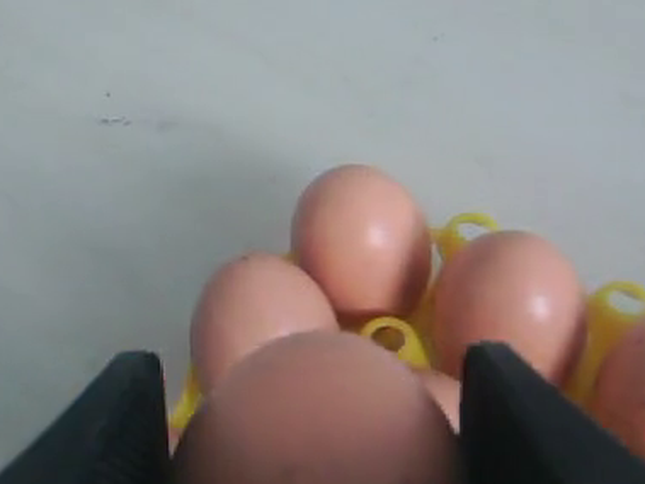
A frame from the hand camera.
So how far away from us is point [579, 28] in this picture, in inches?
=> The z-distance from the camera to point [579, 28] is 14.7 in.
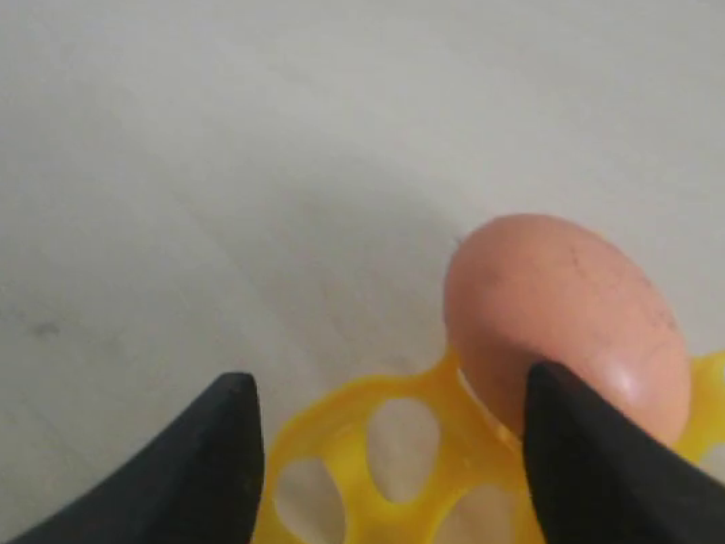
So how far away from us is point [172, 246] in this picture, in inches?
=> The z-distance from the camera to point [172, 246] is 8.9 in.
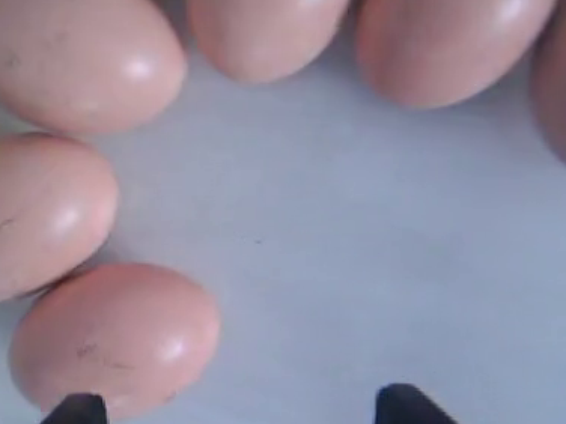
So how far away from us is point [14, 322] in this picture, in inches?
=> The z-distance from the camera to point [14, 322] is 9.0 in.
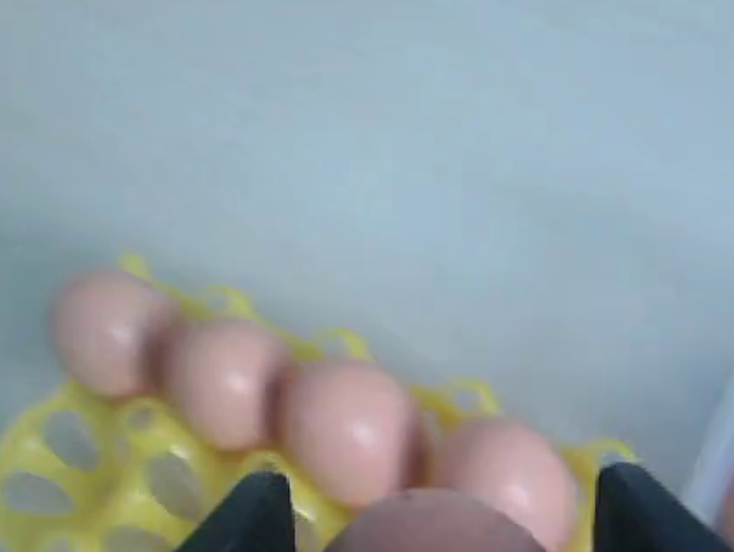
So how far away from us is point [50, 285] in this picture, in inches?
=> The z-distance from the camera to point [50, 285] is 15.4 in.
